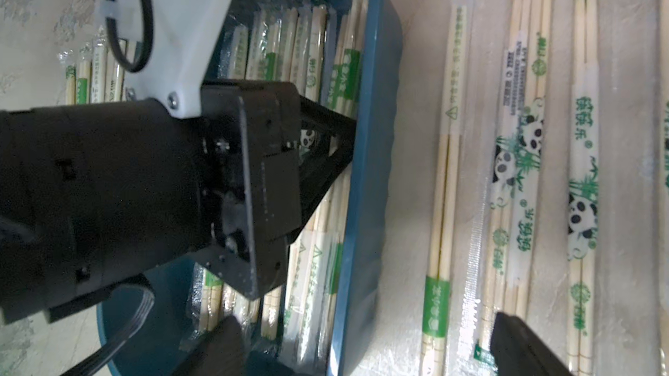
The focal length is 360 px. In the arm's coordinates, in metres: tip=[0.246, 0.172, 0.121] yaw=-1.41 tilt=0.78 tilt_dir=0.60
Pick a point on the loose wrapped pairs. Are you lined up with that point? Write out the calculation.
Loose wrapped pairs: pixel (583, 156)
Spot straight below the gripper: (447, 290)
Offset right in the picture ≈ 0.068 m
Offset up in the picture ≈ 0.060 m
Picture right, in the arm's axes = (cos(yaw), sin(yaw)) = (cos(-1.41), sin(-1.41)) = (0.160, -0.987)
Picture up, in the arm's axes = (-sin(yaw), cos(yaw)) = (0.987, 0.160)
Move = offset right · picture right + offset up · picture up = 0.068 · (0.160, -0.987) + 0.060 · (0.987, 0.160) = (0.070, -0.058) m
Goal = tip + move = (0.246, 0.172) + (0.070, -0.058) = (0.316, 0.114) m
Distance to move = √(0.070² + (-0.058)²) = 0.091 m
Lined up (within 0.02 m)? 0.091 ≥ 0.02, so no
